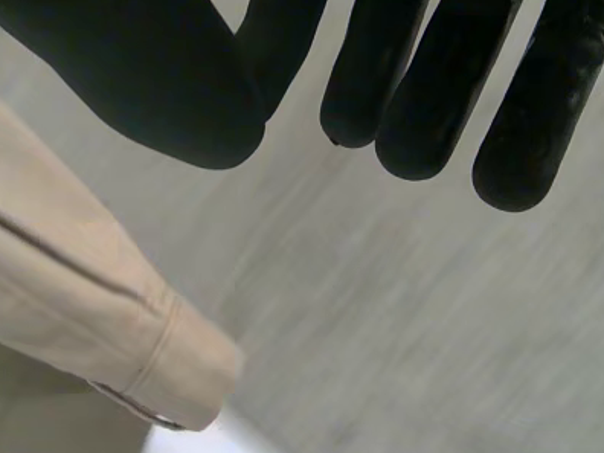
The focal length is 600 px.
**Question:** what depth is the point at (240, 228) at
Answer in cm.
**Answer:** From the lens, the point at (240, 228) is about 72.3 cm away.

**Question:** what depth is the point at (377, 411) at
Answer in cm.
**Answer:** From the lens, the point at (377, 411) is about 65.5 cm away.

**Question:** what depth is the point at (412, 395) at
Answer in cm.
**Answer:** From the lens, the point at (412, 395) is about 64.3 cm away.

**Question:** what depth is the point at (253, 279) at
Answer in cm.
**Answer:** From the lens, the point at (253, 279) is about 71.4 cm away.

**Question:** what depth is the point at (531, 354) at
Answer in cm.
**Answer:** From the lens, the point at (531, 354) is about 60.6 cm away.

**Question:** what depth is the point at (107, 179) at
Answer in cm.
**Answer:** From the lens, the point at (107, 179) is about 79.1 cm away.

